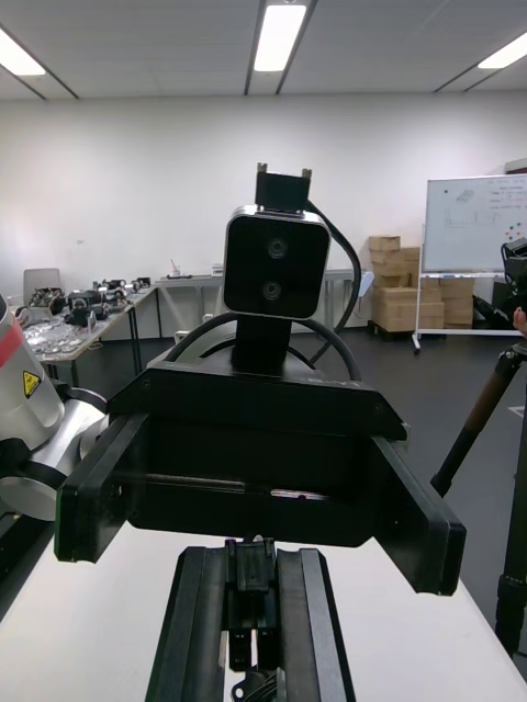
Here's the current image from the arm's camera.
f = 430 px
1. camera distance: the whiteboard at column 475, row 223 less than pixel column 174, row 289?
Yes.
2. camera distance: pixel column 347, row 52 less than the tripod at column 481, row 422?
No.
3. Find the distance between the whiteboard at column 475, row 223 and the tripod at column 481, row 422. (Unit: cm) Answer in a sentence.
Measured in 3D, the distance from the whiteboard at column 475, row 223 to the tripod at column 481, row 422 is 375.9 cm.
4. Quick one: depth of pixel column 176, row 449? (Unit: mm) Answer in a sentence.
The camera is separated from pixel column 176, row 449 by 167 mm.
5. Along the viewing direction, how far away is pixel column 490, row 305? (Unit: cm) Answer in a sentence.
The camera sees pixel column 490, row 305 at a depth of 475.5 cm.
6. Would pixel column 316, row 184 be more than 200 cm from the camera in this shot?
Yes.
